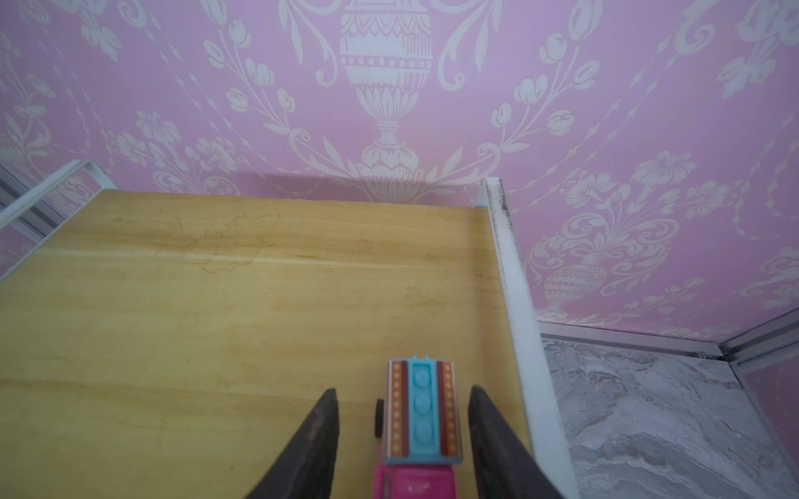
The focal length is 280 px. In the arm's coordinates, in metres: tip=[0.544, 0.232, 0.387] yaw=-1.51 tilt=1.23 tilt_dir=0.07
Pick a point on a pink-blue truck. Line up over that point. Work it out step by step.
Pink-blue truck: pixel (421, 411)
Spot straight below the gripper: (401, 404)
Error right in the picture ~ 0.007 m
Error up in the picture ~ -0.001 m
Picture right, in the arm's axes = (cos(yaw), sin(yaw)) = (cos(-1.51), sin(-1.51)) = (0.061, -0.998)
Picture up, in the arm's axes = (-sin(yaw), cos(yaw)) = (0.998, 0.061)
Move = error right * picture right + error up * picture up = 0.007 * (0.061, -0.998) + (-0.001) * (0.998, 0.061) = (-0.001, -0.007) m
New position = tip + move = (0.544, 0.232) + (-0.001, -0.007) = (0.543, 0.225) m
Distance to move = sqrt((-0.001)**2 + (-0.007)**2) = 0.007 m
Lined up before the move (within 0.02 m)? 0.007 < 0.02, so yes
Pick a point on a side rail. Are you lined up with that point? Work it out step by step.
Side rail: pixel (514, 302)
Spot straight below the gripper: (401, 404)
Error right in the picture ~ 0.050 m
Error up in the picture ~ 0.041 m
Picture right, in the arm's axes = (cos(yaw), sin(yaw)) = (cos(-1.51), sin(-1.51)) = (0.061, -0.998)
Picture up, in the arm's axes = (-sin(yaw), cos(yaw)) = (0.998, 0.061)
Move = error right * picture right + error up * picture up = 0.050 * (0.061, -0.998) + 0.041 * (0.998, 0.061) = (0.044, -0.047) m
New position = tip + move = (0.544, 0.232) + (0.044, -0.047) = (0.588, 0.185) m
Distance to move = sqrt(0.044**2 + (-0.047)**2) = 0.064 m
Lined up (within 0.02 m)? 0.064 >= 0.02, so no
